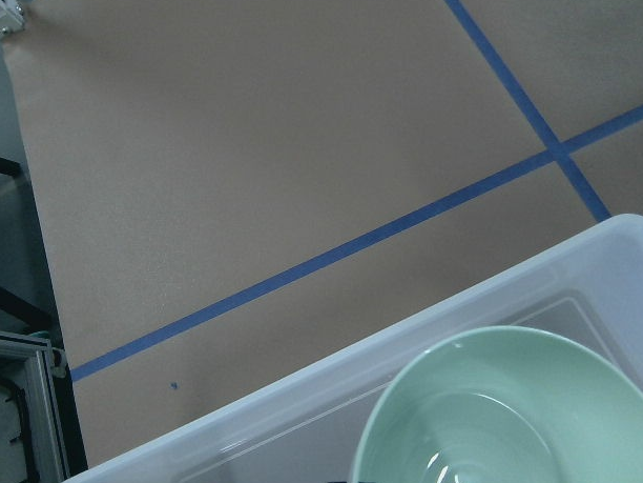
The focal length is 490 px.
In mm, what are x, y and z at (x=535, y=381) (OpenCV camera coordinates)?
(92, 60, 211)

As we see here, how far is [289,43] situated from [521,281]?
0.291 meters

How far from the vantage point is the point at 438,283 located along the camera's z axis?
335 millimetres

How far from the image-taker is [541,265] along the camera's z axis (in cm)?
23.2

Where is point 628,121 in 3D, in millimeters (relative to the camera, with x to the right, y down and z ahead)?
(215, -84, 343)

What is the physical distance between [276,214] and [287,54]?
0.147 metres

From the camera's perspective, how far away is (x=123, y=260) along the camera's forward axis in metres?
0.393

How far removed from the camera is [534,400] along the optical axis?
21.7 cm

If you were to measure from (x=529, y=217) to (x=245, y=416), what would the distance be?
0.227 meters

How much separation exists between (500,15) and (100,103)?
13.93 inches

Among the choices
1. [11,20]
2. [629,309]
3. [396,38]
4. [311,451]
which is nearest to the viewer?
[629,309]

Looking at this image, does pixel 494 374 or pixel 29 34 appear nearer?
pixel 494 374

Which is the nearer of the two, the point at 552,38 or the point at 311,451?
the point at 311,451

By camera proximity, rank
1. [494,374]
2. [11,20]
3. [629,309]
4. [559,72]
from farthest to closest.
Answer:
[11,20]
[559,72]
[629,309]
[494,374]

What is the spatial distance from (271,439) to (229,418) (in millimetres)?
89

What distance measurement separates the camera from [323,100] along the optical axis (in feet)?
1.313

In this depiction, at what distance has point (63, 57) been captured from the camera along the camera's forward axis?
0.476 metres

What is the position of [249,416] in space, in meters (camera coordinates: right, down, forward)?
(-0.040, 0.097, 0.270)

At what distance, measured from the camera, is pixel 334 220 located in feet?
1.200

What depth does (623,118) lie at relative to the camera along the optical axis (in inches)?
13.55

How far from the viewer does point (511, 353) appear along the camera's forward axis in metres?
0.205

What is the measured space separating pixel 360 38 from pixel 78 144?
26.6 cm

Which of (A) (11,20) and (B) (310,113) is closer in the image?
(B) (310,113)
